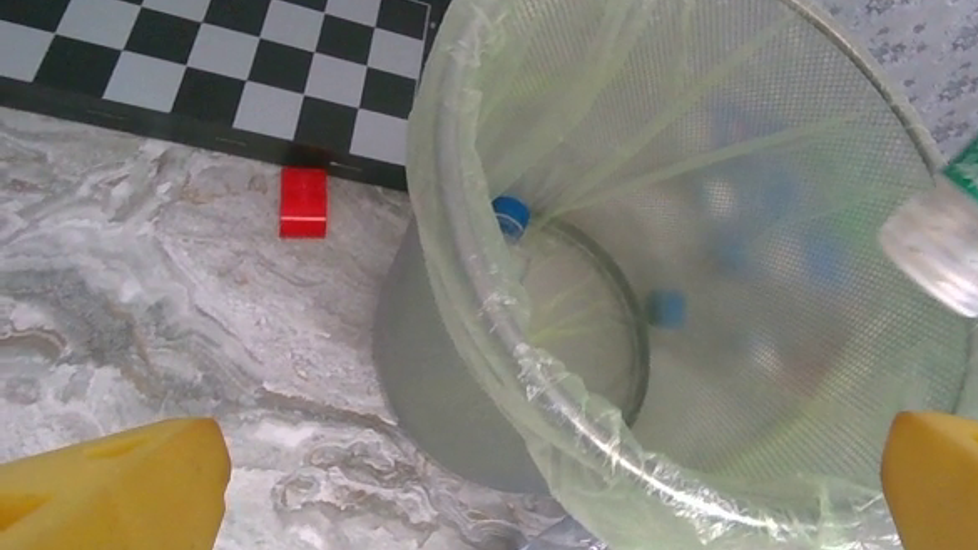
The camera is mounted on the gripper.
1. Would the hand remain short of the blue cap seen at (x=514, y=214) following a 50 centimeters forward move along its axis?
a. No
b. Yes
a
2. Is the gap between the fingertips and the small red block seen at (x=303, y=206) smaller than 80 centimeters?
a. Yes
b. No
a
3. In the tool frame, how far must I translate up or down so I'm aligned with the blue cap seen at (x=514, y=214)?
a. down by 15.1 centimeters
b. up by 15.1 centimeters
a
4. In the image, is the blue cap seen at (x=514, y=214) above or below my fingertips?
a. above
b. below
a
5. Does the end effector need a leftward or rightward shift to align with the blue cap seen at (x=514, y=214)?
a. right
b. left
b
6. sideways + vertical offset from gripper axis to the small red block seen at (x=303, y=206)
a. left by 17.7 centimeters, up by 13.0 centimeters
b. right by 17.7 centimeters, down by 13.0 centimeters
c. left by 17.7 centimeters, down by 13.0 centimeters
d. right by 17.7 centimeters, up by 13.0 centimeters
c
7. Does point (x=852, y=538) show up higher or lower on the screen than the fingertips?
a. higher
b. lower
b
